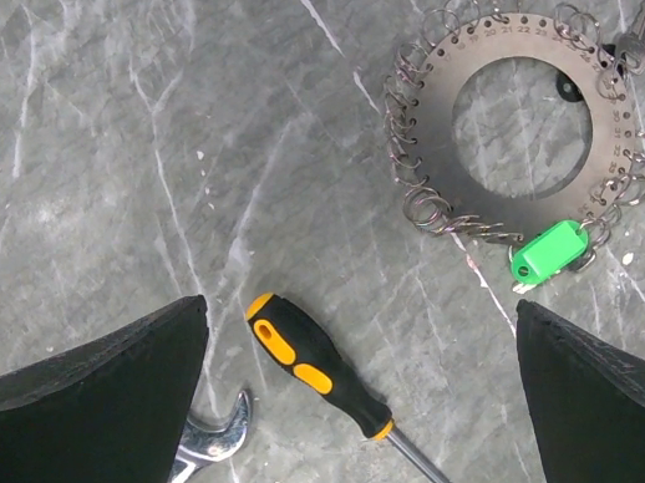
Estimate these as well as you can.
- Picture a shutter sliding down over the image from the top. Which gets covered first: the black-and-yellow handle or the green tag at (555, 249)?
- The green tag
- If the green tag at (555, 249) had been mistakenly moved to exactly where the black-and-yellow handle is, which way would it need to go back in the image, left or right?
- Right
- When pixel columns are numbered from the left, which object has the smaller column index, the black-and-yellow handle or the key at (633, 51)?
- The black-and-yellow handle
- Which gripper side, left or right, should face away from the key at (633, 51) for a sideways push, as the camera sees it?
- Left
